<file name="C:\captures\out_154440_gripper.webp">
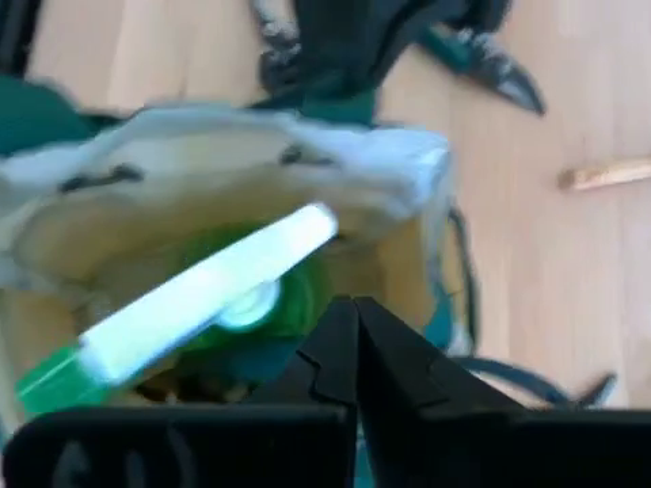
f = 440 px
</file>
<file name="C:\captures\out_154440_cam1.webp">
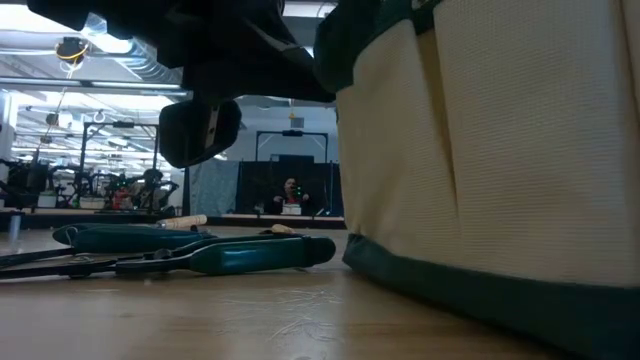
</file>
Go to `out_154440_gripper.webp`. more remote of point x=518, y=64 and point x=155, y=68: point x=518, y=64
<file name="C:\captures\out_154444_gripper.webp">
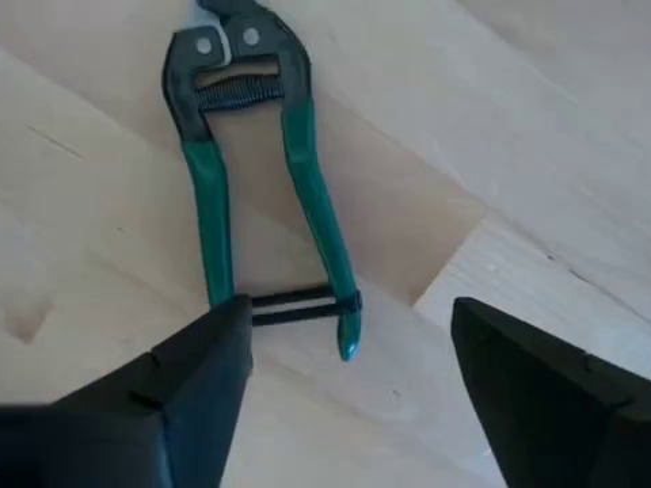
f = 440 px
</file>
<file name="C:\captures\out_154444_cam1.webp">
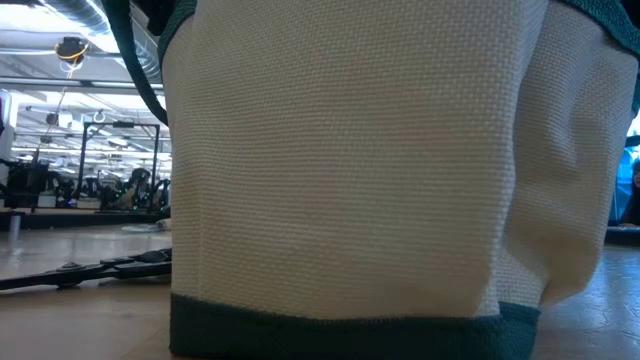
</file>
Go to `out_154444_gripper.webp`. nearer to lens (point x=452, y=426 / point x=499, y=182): point x=499, y=182
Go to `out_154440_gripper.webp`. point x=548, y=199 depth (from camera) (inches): 13
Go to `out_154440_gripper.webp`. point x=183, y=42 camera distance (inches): 11
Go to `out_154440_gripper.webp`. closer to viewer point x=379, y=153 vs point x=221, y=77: point x=379, y=153
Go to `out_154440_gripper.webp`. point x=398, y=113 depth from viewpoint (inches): 12
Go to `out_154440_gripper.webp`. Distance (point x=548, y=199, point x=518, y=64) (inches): 4
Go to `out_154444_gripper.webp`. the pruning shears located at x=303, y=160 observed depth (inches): 5
